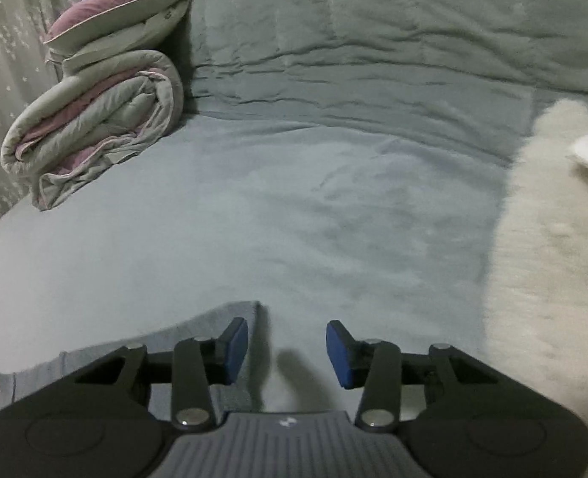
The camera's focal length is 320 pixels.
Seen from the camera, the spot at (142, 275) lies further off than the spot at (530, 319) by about 157 mm.
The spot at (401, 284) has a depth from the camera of 194 mm.
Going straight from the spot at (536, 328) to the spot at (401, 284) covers 96 mm.
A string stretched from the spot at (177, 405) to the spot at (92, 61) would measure 774 mm.
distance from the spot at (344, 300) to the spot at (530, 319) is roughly 114 mm
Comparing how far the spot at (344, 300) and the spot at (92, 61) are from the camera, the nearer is the spot at (344, 300).
